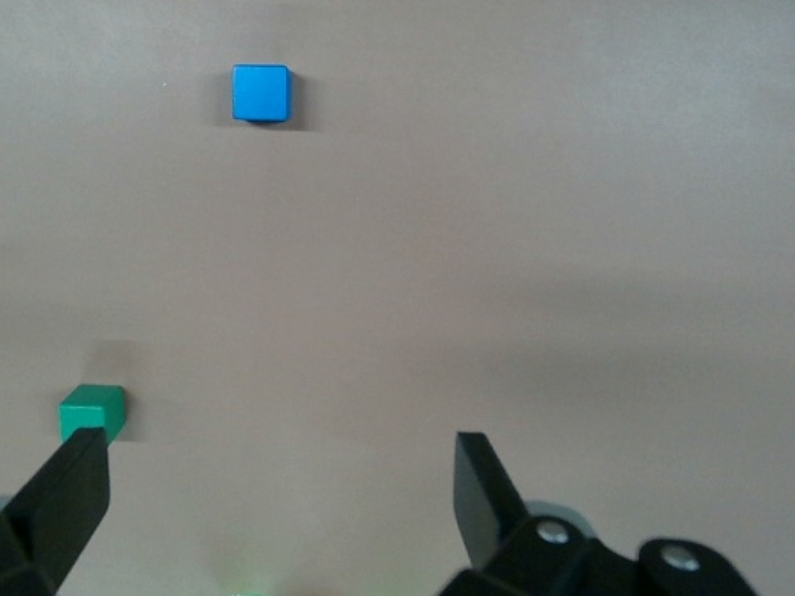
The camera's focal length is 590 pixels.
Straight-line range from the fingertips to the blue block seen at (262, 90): 16.4 in.
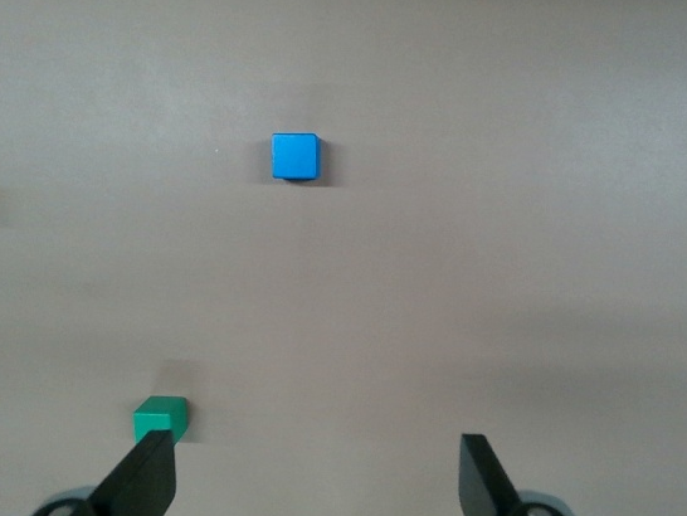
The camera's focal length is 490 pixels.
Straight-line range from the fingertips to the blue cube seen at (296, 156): 16.6 in.
